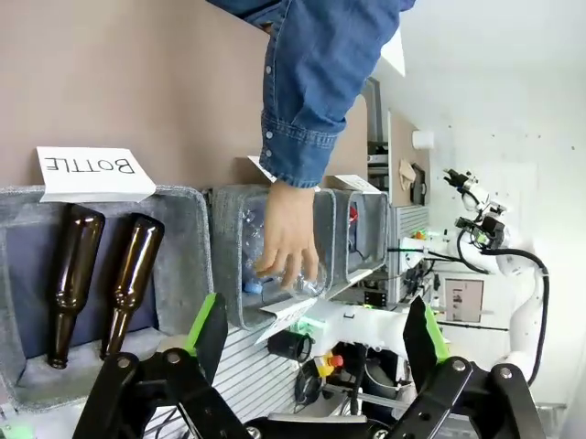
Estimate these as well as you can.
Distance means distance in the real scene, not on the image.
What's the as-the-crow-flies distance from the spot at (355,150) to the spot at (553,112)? The 3D distance between the spot at (355,150) and the spot at (553,112) comes to 274.7 cm.
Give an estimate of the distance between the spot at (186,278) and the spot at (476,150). A straight line from the spot at (186,278) to the spot at (476,150) would be 321.8 cm long.
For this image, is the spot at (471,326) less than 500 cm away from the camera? Yes.
